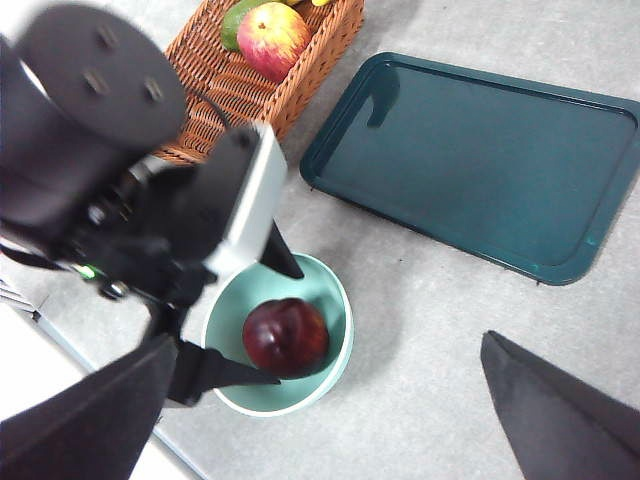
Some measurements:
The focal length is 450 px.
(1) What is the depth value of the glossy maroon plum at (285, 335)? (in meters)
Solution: about 0.315 meters
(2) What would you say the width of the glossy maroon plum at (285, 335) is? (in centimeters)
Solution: about 6.3 centimeters
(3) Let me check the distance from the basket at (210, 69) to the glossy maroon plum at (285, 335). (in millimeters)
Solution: about 368 millimeters
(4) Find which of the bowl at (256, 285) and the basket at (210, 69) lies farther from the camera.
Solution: the basket
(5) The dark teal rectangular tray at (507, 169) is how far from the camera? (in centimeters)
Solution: about 36.8 centimeters
